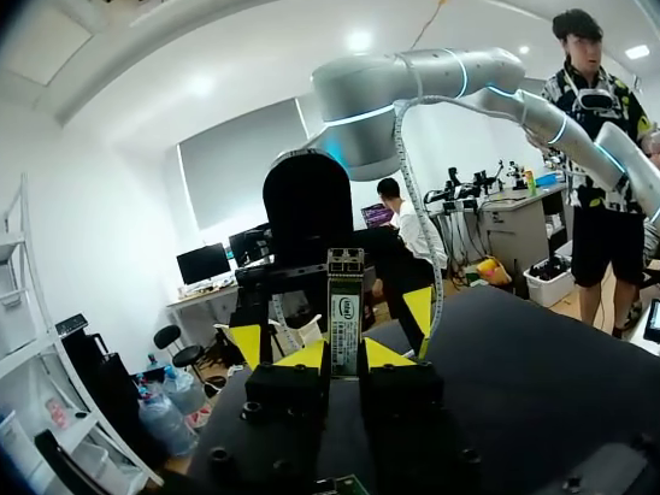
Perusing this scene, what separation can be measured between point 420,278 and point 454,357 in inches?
11.69

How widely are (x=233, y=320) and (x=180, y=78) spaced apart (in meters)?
2.43

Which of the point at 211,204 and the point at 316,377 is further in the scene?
the point at 211,204

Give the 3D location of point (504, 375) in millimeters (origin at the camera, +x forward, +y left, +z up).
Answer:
(267, -247, -186)

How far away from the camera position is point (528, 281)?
141.3 cm

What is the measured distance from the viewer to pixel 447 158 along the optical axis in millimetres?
2867

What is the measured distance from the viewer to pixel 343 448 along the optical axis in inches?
10.08

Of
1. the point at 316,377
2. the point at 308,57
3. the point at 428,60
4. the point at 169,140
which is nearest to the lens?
the point at 316,377

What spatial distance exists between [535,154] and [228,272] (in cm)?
429.8

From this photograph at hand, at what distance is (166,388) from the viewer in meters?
1.16

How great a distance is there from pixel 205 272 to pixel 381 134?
2.75 m

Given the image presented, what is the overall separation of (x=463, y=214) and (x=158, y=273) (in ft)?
10.11

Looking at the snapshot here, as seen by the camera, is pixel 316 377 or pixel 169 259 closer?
pixel 316 377

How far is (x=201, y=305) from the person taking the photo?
8.865 ft

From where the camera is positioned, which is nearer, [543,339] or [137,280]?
[543,339]

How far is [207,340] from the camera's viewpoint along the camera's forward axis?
8.685ft

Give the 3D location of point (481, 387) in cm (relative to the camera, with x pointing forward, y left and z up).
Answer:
(27.0, -20.9, -19.8)

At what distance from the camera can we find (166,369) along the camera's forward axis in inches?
49.97

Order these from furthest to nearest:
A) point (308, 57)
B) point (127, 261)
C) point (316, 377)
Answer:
1. point (308, 57)
2. point (127, 261)
3. point (316, 377)

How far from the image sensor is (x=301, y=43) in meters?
1.74

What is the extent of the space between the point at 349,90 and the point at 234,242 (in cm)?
258.7

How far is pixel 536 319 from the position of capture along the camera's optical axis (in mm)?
336

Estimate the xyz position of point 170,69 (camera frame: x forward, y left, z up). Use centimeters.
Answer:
(138.6, 134.5, 145.3)
